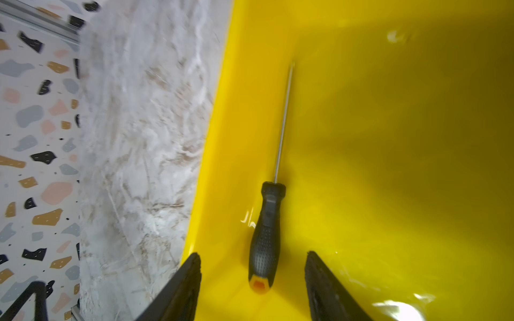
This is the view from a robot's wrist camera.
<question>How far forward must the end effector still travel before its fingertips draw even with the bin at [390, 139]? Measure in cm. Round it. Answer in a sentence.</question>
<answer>In the pointing direction, the distance still to close between the jaws and the bin at [390, 139] is 5cm.</answer>
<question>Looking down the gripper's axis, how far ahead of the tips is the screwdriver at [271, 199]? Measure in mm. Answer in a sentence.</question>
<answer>Ignoring sideways offset, the screwdriver at [271, 199] is ahead of the fingertips along the tool axis by 54mm.</answer>
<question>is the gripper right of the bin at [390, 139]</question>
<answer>no</answer>
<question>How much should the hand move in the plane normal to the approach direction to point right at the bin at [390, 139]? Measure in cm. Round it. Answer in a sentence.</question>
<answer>The alignment correction needed for the bin at [390, 139] in the gripper's frame is 9cm to the right and 4cm up.</answer>
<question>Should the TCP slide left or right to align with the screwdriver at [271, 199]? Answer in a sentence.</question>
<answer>The side of the gripper that the screwdriver at [271, 199] is on is the right.</answer>
